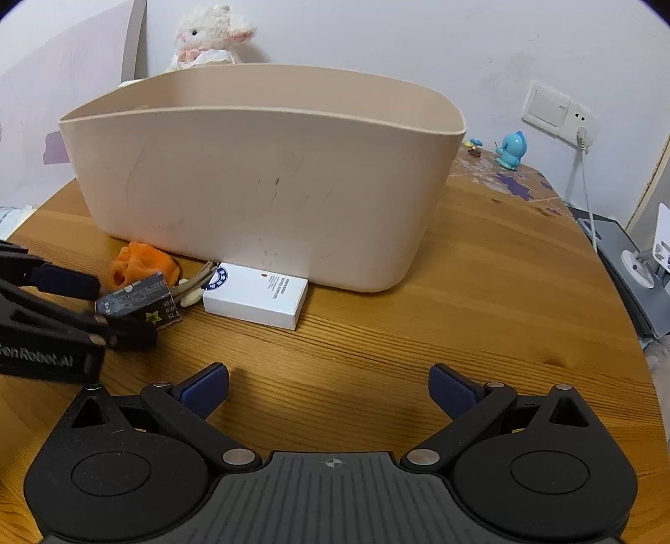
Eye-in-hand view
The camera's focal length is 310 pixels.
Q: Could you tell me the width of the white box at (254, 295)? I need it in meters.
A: The white box at (254, 295) is approximately 0.033 m in width.
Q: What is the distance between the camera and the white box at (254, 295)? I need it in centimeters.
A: Along the camera's viewing axis, the white box at (254, 295) is 18.1 cm out.
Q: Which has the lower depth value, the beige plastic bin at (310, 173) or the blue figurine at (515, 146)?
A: Comparing the beige plastic bin at (310, 173) and the blue figurine at (515, 146), the smaller distance from the camera belongs to the beige plastic bin.
